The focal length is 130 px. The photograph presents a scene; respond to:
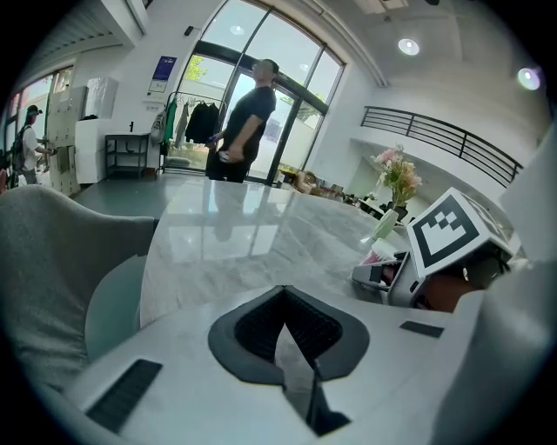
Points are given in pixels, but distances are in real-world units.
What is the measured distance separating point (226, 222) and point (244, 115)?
40.21 inches

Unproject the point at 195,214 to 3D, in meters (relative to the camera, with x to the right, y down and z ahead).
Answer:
(-0.152, -0.015, 0.208)

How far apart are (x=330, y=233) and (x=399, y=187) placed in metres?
0.294

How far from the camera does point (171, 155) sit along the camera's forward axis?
6.702ft

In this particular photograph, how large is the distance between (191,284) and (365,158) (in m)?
6.117

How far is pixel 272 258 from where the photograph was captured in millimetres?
188

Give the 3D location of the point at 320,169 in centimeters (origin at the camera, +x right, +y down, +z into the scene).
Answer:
(117.6, -161.9, 371.7)

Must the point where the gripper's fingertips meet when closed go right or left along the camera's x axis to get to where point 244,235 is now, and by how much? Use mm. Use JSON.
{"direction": "left", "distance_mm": 70}

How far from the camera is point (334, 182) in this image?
4.350m

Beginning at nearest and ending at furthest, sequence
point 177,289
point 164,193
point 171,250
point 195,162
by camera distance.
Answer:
point 177,289
point 171,250
point 164,193
point 195,162

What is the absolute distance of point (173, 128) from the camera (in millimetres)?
1555

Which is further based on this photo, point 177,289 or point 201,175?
point 201,175

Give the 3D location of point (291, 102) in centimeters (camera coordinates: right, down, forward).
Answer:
(22.6, -287.7, 247.6)

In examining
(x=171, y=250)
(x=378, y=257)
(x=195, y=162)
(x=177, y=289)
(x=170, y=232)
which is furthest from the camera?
(x=195, y=162)

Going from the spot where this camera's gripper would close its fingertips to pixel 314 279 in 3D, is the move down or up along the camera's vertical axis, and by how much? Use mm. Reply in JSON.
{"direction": "down", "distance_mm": 28}

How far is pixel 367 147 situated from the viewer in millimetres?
4020

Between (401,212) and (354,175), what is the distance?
114.17 inches

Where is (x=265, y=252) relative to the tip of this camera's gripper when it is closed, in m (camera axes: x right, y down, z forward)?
(-0.031, -0.008, 0.084)

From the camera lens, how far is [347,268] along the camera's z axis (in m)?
0.223

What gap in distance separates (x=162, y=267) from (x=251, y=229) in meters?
0.147

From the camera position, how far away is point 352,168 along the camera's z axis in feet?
14.530

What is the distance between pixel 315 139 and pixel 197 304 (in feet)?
13.762

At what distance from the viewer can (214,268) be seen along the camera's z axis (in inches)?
5.43

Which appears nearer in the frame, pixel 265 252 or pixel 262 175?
pixel 265 252

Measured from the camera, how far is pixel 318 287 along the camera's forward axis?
166 mm

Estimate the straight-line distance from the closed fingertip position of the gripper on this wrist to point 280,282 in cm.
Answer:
5.0

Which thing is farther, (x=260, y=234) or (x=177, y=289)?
(x=260, y=234)
